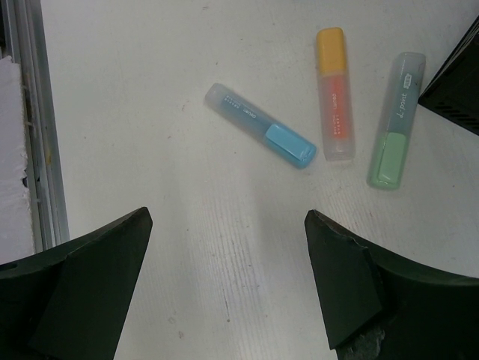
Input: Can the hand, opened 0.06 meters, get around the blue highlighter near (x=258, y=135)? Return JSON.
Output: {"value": true}
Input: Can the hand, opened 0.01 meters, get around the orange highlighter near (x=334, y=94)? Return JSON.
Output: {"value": false}
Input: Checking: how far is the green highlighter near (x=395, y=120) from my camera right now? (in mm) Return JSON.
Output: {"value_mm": 240}
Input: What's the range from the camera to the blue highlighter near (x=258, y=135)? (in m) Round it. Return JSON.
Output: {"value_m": 0.27}
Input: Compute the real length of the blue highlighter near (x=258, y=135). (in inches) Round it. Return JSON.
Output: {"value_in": 5}
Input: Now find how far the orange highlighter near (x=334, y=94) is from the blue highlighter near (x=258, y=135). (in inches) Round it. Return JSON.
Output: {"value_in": 3}
